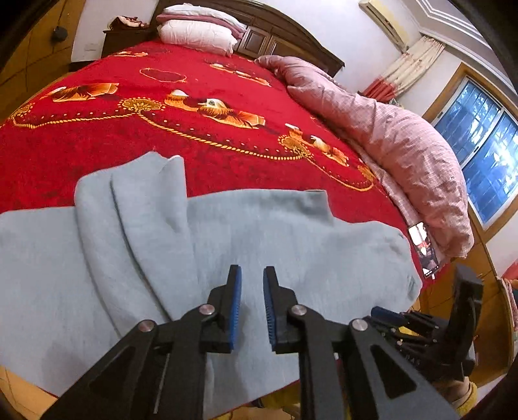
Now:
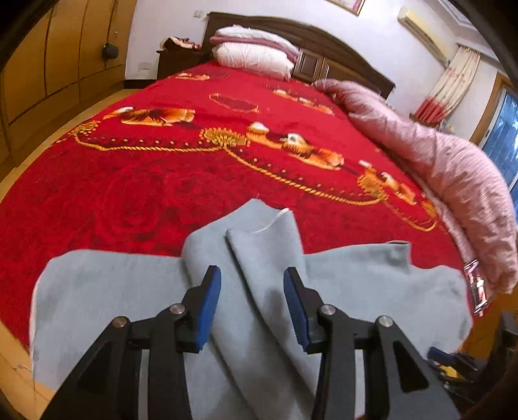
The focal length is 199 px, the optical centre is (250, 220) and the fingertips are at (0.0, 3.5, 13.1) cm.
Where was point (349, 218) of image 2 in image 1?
[260, 170]
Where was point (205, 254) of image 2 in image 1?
[89, 199]
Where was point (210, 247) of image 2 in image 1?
[95, 193]
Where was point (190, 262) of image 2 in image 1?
[78, 208]
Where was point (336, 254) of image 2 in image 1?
[228, 197]
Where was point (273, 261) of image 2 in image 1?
[153, 203]
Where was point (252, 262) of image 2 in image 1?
[130, 203]
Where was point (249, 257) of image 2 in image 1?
[127, 199]
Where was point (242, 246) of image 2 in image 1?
[123, 188]
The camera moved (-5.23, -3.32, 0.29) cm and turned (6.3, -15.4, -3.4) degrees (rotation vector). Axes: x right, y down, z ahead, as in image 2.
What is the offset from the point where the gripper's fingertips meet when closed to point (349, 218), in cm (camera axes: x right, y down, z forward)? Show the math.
Match in image 1: (260, 170)
Lens distortion: too large to triangulate
Depth by eye ≈ 24.8 cm
Right of the camera ≈ 13.6 cm
Down from the camera ≈ -0.3 cm
From the fingertips = (right, down, depth) - fingertips = (13.6, -0.3, 24.8) - (0.0, 3.5, 13.1) = (13.6, -3.8, 11.7) cm
Would closing now pinch that exact spot? no
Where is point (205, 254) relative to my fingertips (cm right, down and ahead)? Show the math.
Match in image 1: (89, 199)
Lens distortion: too large to triangulate
Depth by eye ≈ 13.9 cm
Right of the camera ≈ -3.3 cm
Down from the camera ≈ 2.4 cm
From the fingertips = (right, down, depth) - fingertips = (-3.3, 2.4, 13.9) - (0.0, 3.5, 13.1) = (-3.3, -1.1, 0.8) cm
Would closing now pinch that exact spot? maybe
